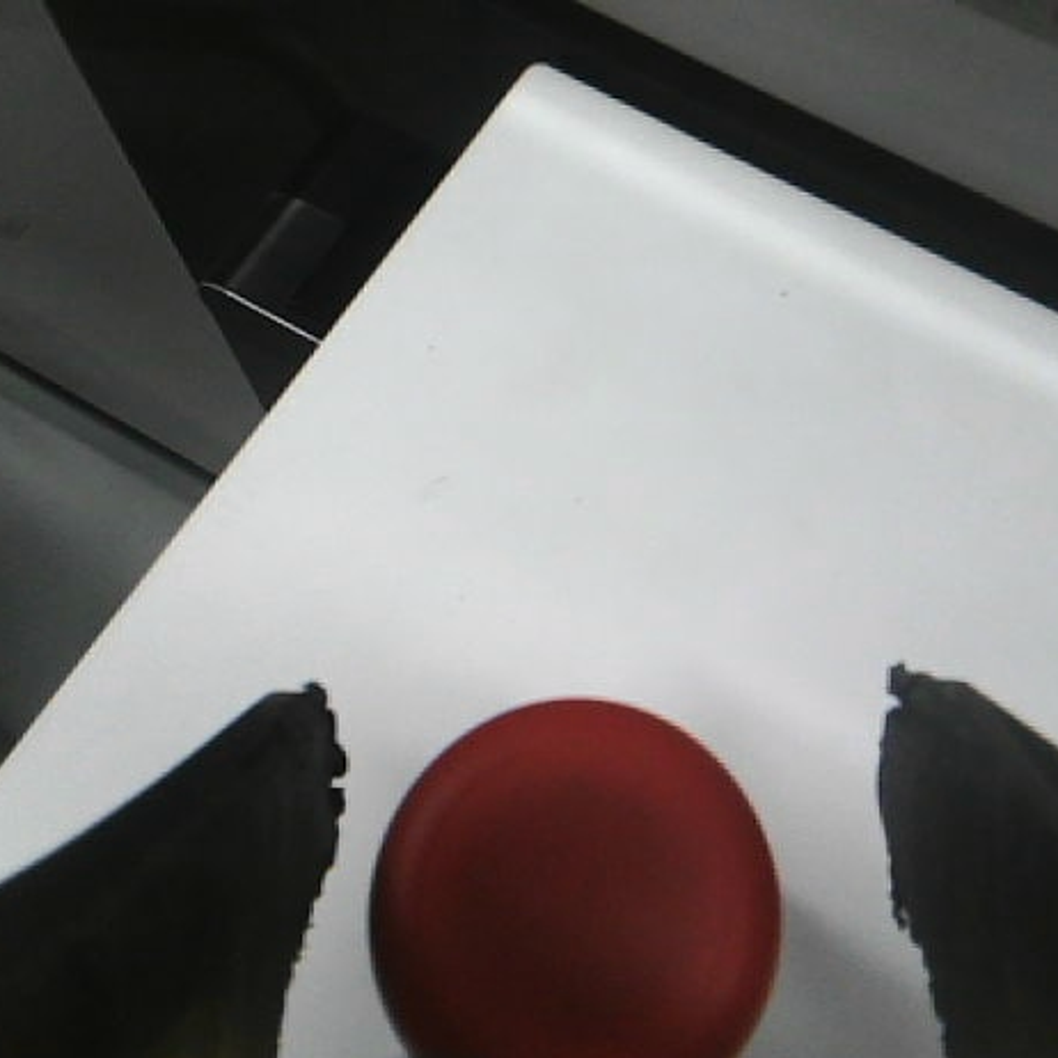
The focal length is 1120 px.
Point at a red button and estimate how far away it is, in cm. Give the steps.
Pixel: (578, 894)
Endpoints: (372, 898), (777, 898)
Span in pixels = 777 − 372 = 405 px
Real span ≈ 3.8 cm
Distance = focal length × real span / span in pixels = 1120 × 3.8 / 405 = 10.5 cm
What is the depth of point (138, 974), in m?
0.077
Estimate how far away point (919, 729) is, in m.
0.114
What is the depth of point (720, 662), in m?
0.190
